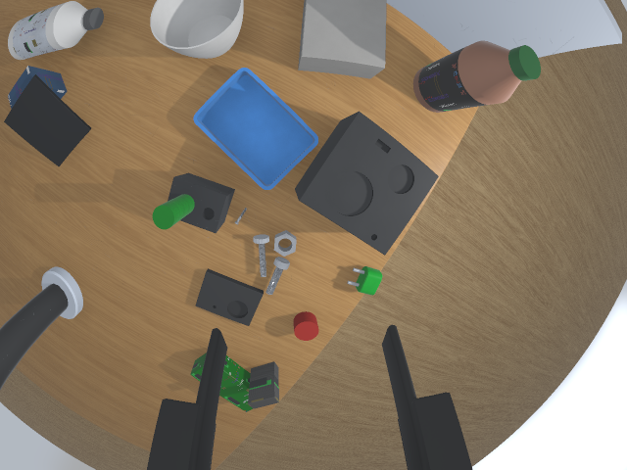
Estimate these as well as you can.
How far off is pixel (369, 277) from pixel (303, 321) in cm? 10 centimeters
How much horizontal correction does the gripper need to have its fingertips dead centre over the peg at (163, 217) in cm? 11 centimeters
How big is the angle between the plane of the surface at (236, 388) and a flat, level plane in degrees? 1 deg
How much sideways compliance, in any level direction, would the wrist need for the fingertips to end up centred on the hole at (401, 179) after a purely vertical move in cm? 12 centimeters
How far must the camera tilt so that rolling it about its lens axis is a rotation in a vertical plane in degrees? 71 deg
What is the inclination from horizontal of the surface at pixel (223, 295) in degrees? 0 deg
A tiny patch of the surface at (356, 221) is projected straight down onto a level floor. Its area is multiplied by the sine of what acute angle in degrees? 89 deg
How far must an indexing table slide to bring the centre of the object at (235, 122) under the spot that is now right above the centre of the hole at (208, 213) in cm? 10 centimeters
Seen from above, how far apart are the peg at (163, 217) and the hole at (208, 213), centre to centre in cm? 3 centimeters
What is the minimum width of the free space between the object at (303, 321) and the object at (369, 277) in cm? 7 centimeters
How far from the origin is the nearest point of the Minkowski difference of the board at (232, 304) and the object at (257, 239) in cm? 2 centimeters
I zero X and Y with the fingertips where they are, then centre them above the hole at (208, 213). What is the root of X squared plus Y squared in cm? 9 centimeters
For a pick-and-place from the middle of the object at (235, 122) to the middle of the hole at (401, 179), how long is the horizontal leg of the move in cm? 15 centimeters
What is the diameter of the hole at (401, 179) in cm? 3 centimeters
